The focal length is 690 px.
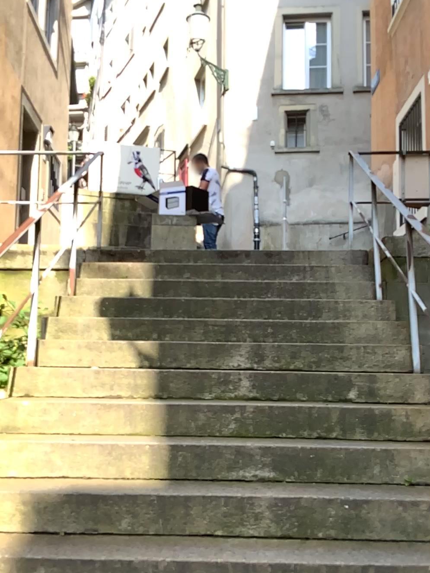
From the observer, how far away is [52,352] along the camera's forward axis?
4134 millimetres

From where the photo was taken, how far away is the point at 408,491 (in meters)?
2.94

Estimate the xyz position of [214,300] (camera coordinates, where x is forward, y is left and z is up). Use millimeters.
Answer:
(4901, 7, -101)

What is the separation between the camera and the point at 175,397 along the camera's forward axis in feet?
11.8

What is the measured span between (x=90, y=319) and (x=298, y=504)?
220 cm

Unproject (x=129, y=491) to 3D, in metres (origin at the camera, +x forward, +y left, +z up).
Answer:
(2.93, 0.37, -0.88)

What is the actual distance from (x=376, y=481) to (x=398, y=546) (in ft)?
1.27

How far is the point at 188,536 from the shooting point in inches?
107

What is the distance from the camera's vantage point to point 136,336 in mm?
4333

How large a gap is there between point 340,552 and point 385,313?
7.82 feet

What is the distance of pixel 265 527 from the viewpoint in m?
2.75

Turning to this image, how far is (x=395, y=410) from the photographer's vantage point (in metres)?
3.49

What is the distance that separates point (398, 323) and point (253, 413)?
156 cm

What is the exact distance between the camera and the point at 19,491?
2.90m

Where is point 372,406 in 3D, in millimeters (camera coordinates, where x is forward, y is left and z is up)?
(3523, -810, -621)

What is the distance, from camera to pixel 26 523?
109 inches
